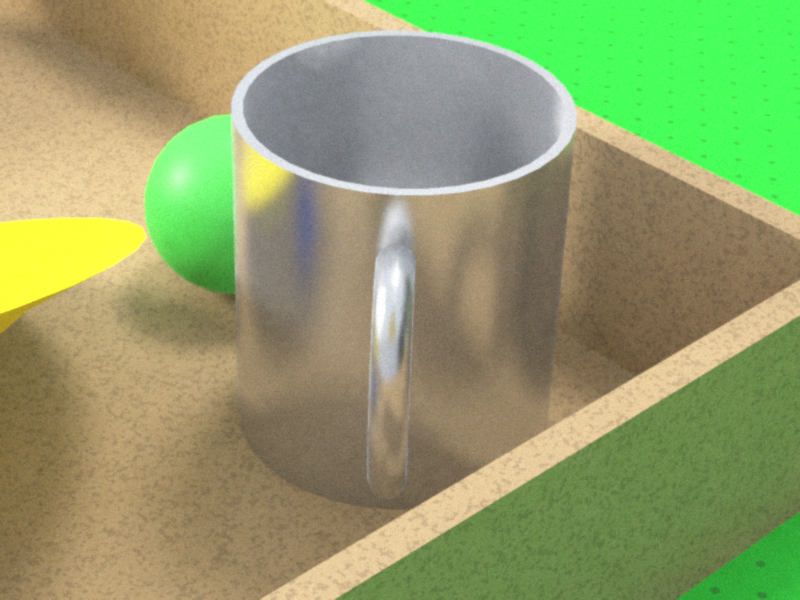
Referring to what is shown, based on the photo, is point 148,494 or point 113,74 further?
point 113,74

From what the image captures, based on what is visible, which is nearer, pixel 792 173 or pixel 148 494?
pixel 148 494

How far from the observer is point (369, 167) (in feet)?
1.79

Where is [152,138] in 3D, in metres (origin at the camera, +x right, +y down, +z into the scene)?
(-0.090, -0.059, 0.674)

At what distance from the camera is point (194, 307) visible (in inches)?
23.05

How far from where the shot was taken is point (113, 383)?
1.808 feet

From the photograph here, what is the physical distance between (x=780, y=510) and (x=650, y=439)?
8.6cm

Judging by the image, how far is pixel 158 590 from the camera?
1.569ft

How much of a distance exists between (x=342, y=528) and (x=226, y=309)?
11.0 cm

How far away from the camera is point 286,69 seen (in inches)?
20.21

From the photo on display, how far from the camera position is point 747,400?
464 mm

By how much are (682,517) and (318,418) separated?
100 mm

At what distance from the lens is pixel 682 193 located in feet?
1.70

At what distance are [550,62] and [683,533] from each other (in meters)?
0.31

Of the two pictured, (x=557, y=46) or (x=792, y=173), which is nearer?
(x=792, y=173)

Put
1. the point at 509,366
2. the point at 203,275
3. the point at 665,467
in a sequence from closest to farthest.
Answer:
the point at 665,467
the point at 509,366
the point at 203,275

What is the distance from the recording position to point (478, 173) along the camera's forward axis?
0.54 metres

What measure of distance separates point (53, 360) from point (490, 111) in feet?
0.50

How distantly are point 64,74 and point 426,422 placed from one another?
287 millimetres

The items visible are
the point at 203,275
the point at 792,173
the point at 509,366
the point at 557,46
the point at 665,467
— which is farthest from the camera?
the point at 557,46

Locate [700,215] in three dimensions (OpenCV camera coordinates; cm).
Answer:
(8.4, -2.4, 51.7)

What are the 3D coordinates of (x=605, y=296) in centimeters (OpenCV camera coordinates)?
(6.2, -0.1, 55.9)

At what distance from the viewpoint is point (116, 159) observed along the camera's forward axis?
0.66m
